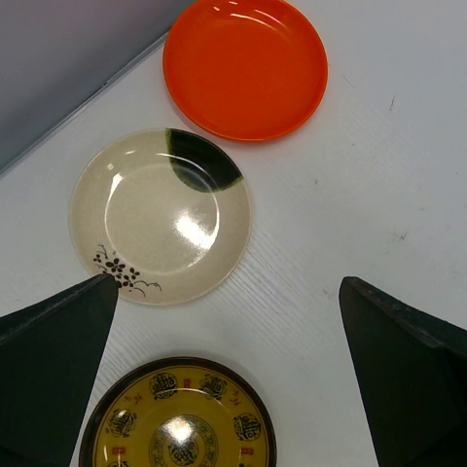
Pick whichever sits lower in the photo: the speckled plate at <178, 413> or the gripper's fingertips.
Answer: The speckled plate at <178, 413>.
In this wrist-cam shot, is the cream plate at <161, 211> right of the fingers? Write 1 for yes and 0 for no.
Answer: 0
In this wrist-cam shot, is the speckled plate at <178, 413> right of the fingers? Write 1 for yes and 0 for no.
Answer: 0
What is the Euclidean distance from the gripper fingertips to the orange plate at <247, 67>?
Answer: Approximately 27.3 centimeters.
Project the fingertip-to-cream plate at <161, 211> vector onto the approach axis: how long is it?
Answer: Approximately 14.6 centimeters.
